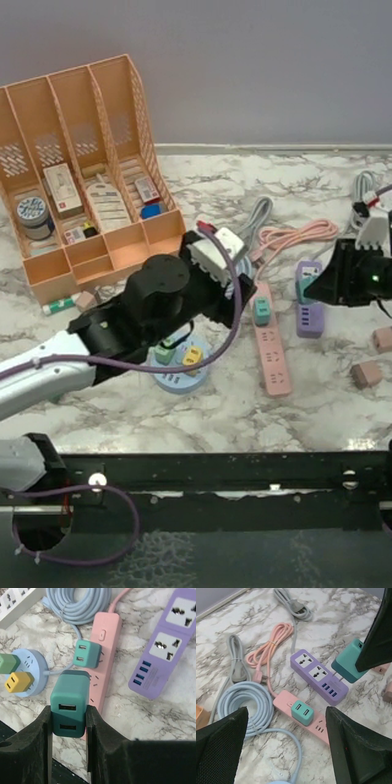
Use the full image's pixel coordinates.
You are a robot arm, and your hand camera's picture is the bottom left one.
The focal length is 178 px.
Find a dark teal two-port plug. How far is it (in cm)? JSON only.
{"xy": [69, 695], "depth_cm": 12.2}
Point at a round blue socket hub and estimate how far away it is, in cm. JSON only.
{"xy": [39, 661], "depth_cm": 37.4}
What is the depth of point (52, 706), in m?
0.126
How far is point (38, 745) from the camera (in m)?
0.073
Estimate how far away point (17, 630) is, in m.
0.426
